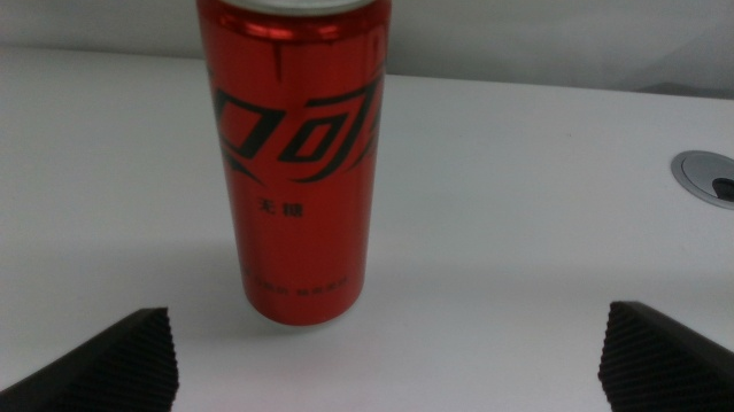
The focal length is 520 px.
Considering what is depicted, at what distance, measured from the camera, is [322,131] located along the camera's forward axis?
153 mm

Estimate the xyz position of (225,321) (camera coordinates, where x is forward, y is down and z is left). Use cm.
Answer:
(22.8, 5.1, 6.2)

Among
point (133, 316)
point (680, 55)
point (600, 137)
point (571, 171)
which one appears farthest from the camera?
point (680, 55)

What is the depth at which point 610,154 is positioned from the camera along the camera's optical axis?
0.346 meters

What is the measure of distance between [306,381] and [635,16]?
37.5 cm

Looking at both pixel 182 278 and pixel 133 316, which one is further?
pixel 182 278

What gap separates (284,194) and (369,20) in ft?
0.197

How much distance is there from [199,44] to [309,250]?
271 millimetres

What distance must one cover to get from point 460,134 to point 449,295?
0.134 m

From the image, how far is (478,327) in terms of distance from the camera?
9.34 inches

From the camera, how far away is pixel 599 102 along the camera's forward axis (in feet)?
1.294

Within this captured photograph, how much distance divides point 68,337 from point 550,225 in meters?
0.243

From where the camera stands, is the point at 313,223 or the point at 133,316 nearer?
the point at 133,316

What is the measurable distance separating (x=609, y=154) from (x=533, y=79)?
0.387ft

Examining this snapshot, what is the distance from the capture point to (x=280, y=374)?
0.213 meters

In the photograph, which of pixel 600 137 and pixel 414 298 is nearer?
pixel 414 298

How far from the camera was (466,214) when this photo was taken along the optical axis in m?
0.291

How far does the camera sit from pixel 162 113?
0.336m

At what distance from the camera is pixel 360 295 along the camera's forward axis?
0.800ft

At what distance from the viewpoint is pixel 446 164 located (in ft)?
1.054

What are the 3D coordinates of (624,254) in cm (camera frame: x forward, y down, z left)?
(28.0, 2.6, -13.7)

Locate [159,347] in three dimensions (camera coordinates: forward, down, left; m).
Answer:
(0.114, 0.031, 0.046)

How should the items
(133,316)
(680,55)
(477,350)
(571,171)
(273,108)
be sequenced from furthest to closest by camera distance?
(680,55) > (571,171) > (477,350) > (273,108) > (133,316)
